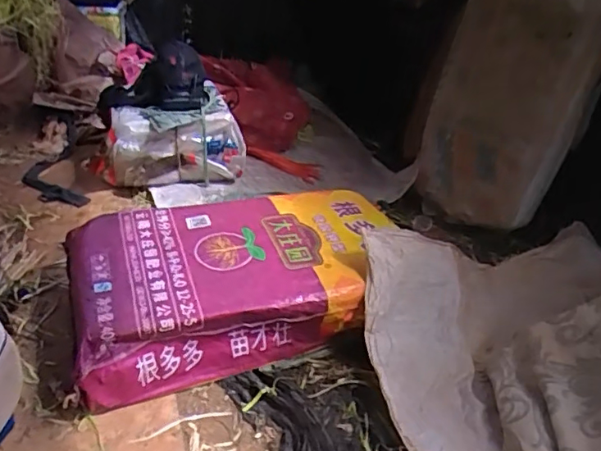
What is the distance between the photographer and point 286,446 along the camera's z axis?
36.58 inches

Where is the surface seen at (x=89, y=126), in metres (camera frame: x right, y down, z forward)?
(-0.693, -0.325, 1.795)

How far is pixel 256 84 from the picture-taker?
186.7 centimetres

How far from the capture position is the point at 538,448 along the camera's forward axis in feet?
3.12

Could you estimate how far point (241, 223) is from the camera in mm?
1158

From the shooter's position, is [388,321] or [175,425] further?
[388,321]

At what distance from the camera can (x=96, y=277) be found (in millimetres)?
1001

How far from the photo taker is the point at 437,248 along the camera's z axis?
1176 mm

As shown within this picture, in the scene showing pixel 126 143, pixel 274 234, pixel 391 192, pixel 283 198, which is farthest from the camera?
pixel 391 192

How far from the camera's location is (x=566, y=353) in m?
1.12

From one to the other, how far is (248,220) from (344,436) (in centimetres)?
47.6

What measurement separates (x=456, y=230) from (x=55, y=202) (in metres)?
1.18

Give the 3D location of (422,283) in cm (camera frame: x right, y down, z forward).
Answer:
(24.8, 11.7, 111.8)

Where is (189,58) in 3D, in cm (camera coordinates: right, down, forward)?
(-31.0, -46.7, 153.1)

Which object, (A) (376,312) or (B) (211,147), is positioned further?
(B) (211,147)

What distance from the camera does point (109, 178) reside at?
1.52 metres

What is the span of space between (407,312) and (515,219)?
727mm

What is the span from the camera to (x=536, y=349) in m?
1.14

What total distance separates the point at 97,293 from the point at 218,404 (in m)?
0.30

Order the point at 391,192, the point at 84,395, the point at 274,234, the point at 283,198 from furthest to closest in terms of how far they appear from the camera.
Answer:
the point at 391,192, the point at 283,198, the point at 274,234, the point at 84,395

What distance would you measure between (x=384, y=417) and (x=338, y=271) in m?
0.28

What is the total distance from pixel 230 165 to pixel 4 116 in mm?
800

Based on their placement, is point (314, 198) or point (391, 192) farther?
point (391, 192)
